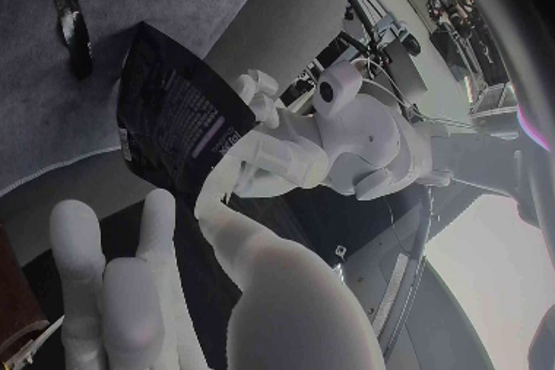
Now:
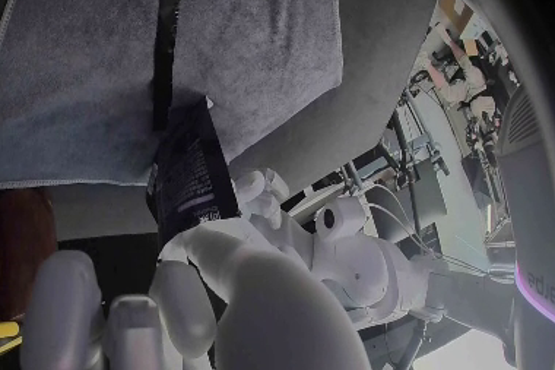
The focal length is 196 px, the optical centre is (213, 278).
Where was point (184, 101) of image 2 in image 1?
[105, 29]
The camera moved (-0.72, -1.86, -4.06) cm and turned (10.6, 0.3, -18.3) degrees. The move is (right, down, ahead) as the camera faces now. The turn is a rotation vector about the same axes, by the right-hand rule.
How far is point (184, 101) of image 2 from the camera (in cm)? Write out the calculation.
In image 1: (105, 29)
Lens distortion: too large to triangulate
Estimated depth ≈ 16.4 cm
